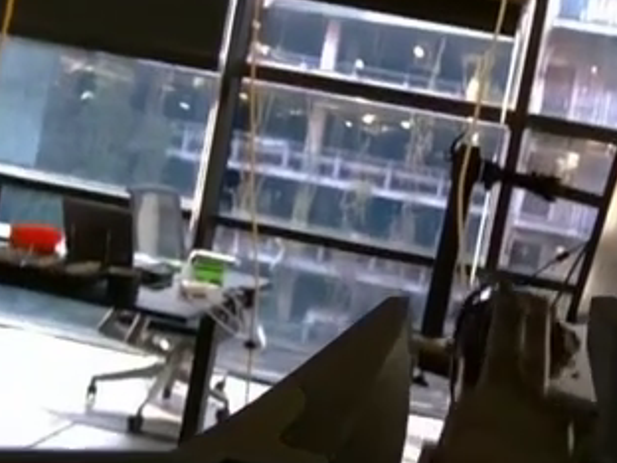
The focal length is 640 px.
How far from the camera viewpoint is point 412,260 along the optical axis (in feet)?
11.62

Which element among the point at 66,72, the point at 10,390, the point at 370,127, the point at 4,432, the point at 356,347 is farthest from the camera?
the point at 66,72

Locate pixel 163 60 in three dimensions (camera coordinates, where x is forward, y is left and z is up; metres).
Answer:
(3.754, 0.783, 0.954)

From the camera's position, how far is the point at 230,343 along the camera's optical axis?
8.342ft

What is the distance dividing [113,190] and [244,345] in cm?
164.5

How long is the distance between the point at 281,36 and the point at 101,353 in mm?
1987

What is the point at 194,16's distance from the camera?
145.41 inches

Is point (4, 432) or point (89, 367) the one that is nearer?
point (4, 432)

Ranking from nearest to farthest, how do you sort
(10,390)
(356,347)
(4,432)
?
(356,347), (4,432), (10,390)

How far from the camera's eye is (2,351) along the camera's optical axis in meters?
3.68

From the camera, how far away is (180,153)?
376.9cm

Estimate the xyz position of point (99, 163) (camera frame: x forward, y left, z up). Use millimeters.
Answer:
(3871, 1136, 387)

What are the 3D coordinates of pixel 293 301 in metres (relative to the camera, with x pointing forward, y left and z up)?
(3.698, 0.065, -0.392)

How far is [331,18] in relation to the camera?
3.56 m

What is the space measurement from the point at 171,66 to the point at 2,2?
0.97m

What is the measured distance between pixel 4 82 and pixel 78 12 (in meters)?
0.58

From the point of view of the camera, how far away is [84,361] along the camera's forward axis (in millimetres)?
3679

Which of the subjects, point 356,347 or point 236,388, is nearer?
point 356,347

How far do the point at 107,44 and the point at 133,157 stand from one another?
64.3 cm

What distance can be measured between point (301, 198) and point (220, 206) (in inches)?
17.63

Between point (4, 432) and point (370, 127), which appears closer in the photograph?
point (4, 432)

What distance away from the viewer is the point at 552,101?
332.8 cm

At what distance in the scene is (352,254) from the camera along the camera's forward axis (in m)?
3.62
